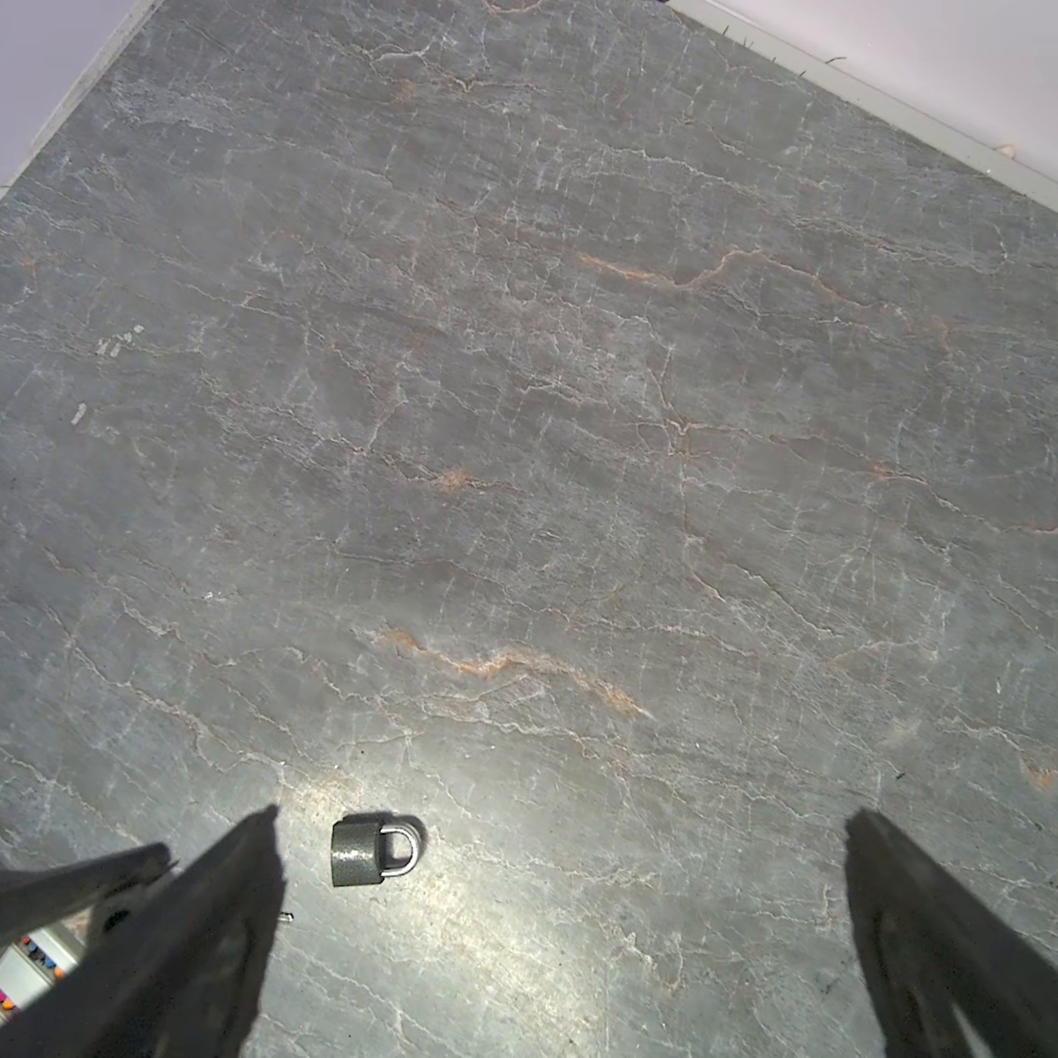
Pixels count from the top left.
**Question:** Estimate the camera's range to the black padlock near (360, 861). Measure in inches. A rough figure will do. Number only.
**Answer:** 13

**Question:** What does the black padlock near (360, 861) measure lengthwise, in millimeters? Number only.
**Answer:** 50

